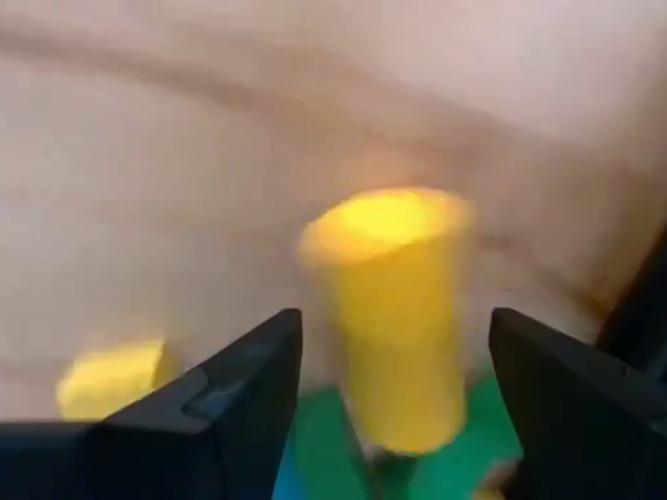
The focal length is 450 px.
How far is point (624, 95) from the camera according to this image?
10.3 centimetres

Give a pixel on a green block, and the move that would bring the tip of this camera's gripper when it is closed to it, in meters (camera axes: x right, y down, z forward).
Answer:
(475, 438), offset (0.025, 0.038, 0.023)

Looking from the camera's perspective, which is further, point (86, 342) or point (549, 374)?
point (86, 342)

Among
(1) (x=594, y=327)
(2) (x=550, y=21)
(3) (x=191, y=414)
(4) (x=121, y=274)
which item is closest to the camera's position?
(3) (x=191, y=414)

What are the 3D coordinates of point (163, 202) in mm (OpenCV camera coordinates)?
(-39, -11, 107)

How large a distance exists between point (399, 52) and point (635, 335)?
109 millimetres

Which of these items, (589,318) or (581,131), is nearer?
(581,131)

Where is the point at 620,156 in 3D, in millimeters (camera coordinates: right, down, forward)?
(74, -24, 110)

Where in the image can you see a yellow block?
[392, 313]

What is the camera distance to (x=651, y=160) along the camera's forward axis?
0.11 m

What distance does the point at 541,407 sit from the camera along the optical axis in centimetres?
8.0

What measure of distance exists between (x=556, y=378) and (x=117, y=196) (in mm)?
99

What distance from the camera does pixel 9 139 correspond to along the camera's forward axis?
0.10 metres

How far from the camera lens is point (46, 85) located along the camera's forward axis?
0.309ft

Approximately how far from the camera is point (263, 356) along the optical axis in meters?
0.08

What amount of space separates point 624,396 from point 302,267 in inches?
3.06

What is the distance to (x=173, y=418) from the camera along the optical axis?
0.189 ft

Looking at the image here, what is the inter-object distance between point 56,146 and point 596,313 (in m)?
0.15

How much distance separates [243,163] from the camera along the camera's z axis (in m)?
0.10
